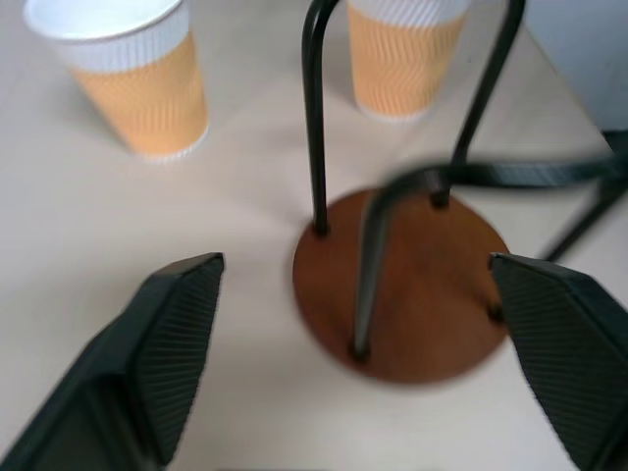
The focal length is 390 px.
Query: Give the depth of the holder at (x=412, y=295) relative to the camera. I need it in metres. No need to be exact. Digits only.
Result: 0.18
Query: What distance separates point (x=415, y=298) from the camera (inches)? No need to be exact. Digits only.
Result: 7
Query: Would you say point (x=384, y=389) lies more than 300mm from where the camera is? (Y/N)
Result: N
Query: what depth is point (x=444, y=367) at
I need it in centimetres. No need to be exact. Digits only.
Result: 16
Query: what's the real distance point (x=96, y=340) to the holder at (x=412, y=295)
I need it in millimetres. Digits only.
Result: 139
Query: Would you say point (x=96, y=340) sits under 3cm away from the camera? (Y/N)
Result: N
